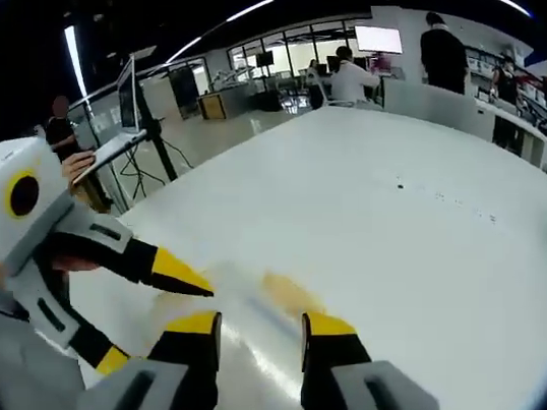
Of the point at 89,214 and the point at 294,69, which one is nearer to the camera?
the point at 89,214

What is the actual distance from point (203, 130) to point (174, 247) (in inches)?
152.64

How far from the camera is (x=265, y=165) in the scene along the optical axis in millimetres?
498

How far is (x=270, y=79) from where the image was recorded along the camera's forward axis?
163.88 inches

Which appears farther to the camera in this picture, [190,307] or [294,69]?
[294,69]

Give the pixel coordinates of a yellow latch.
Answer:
(288, 290)

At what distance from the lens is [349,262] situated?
244 mm

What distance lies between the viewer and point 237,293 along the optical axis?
0.236m

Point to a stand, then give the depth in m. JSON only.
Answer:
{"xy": [125, 142], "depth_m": 0.482}

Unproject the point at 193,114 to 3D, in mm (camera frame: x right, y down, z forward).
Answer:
(-2171, -2523, 5242)

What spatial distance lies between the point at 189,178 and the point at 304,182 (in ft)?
1.007

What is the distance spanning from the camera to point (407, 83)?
2.214 feet

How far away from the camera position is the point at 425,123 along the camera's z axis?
1.966ft

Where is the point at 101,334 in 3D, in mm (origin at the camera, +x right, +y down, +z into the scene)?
(-94, 72, 73)

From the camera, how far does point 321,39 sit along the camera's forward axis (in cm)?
369.3

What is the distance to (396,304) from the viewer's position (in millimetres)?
185

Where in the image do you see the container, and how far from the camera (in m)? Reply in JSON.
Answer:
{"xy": [257, 366], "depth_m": 0.161}

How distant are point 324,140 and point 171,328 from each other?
0.566 m

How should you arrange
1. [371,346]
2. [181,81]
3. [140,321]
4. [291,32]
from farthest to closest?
[181,81] → [291,32] → [140,321] → [371,346]

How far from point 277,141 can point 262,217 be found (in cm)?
34.0
